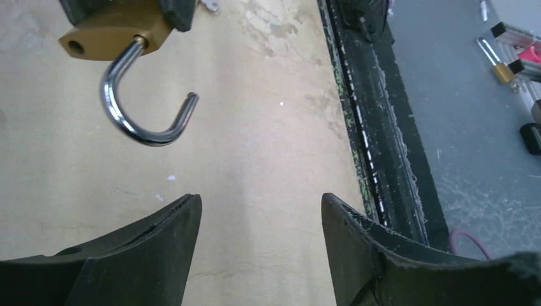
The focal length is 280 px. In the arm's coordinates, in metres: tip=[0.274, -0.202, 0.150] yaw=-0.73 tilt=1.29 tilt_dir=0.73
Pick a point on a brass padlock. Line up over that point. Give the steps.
Brass padlock: pixel (130, 19)
Spot straight below the gripper: (214, 237)
Gap right in the image ≈ -0.068 m
Gap up in the image ≈ 0.041 m
Image right, in the arm's axes = (cos(yaw), sin(yaw)) = (cos(-0.73), sin(-0.73)) = (0.745, -0.667)
Image up, in the arm's axes = (-sin(yaw), cos(yaw)) = (0.667, 0.745)
Move = gap right × image right + gap up × image up = -0.068 × (0.745, -0.667) + 0.041 × (0.667, 0.745) = (-0.023, 0.076) m
Target = tip + move = (0.274, -0.202) + (-0.023, 0.076) = (0.251, -0.126) m
Distance to move = √((-0.023)² + 0.076²) = 0.079 m
Lined up to begin with (within 0.02 m)? 0.079 ≥ 0.02, so no
